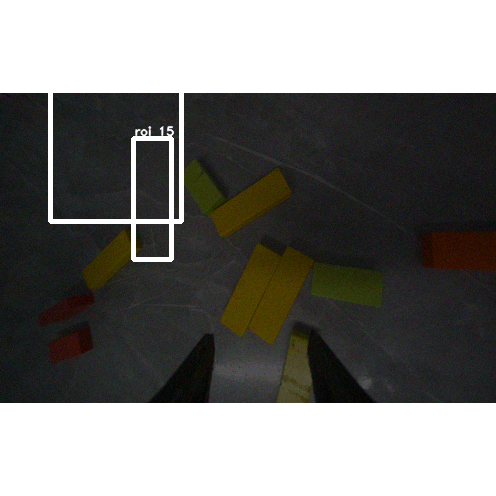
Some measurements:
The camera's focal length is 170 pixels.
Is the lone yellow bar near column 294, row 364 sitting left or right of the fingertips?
Right.

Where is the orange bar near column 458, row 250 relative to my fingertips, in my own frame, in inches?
Right by 6.6 inches, up by 0.8 inches, forward by 2.6 inches.

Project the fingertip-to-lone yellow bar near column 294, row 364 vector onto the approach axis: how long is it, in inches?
~1.6 inches.

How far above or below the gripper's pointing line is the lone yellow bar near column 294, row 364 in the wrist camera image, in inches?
Down by 3.3 inches.

